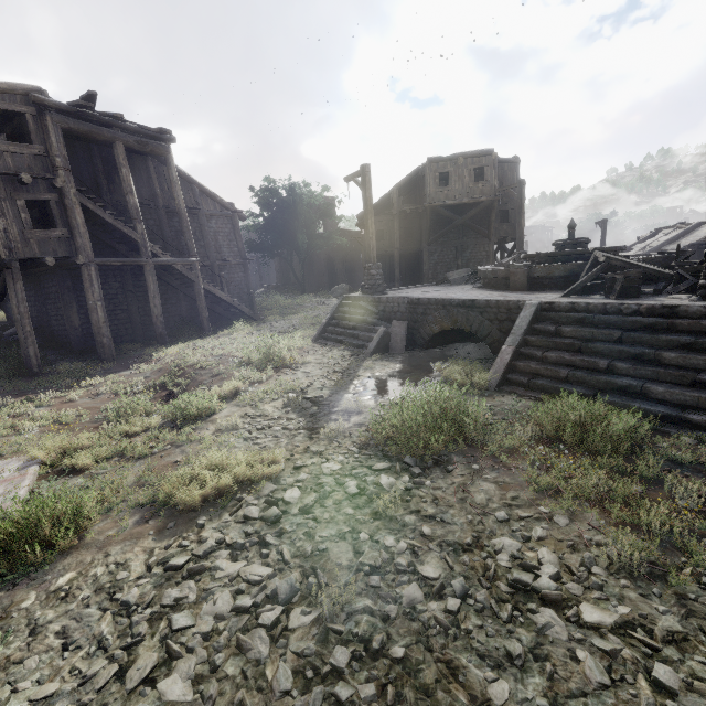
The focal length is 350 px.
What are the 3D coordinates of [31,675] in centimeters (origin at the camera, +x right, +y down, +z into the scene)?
(-234, 235, 257)

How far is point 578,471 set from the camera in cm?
403

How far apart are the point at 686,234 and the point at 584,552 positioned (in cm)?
3019

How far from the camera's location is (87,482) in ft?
16.7

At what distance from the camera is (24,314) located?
12.2m

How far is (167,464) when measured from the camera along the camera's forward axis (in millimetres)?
5406

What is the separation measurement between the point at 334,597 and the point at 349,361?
775 cm

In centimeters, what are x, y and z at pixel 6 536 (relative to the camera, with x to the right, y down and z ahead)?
(-389, 206, 395)

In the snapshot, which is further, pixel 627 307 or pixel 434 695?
pixel 627 307

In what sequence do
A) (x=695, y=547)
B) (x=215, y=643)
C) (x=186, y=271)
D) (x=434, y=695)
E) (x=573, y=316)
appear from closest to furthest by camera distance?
(x=434, y=695)
(x=215, y=643)
(x=695, y=547)
(x=573, y=316)
(x=186, y=271)

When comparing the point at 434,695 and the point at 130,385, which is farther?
the point at 130,385

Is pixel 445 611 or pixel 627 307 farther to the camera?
pixel 627 307

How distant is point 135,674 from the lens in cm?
250

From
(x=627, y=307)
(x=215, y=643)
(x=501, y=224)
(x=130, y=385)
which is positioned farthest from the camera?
(x=501, y=224)

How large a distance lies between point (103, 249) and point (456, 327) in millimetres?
16087

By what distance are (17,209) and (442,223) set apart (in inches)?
960

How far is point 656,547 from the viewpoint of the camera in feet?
10.4

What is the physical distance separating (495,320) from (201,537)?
7.64 m

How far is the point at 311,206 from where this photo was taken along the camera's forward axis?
1331 inches

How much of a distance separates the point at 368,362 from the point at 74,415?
7.88 m

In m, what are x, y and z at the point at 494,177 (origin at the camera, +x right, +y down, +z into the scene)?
(9.70, -12.04, 24.16)

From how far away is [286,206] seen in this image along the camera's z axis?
108 ft

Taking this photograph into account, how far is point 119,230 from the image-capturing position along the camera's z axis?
48.4 feet
